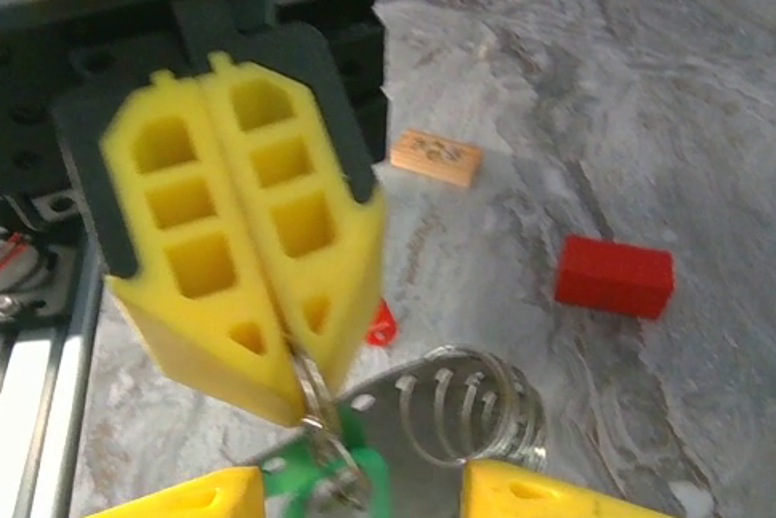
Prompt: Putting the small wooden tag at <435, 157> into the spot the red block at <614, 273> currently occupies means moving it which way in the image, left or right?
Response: right

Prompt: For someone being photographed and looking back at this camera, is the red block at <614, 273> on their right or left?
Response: left

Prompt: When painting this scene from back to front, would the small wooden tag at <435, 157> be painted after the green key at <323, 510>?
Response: no

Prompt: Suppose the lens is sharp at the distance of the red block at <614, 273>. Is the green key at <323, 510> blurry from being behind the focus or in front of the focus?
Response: in front of the focus

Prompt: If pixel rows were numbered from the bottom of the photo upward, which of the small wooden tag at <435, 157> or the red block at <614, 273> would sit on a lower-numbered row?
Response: the red block

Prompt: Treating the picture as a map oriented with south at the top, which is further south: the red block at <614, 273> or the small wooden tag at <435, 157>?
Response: the small wooden tag

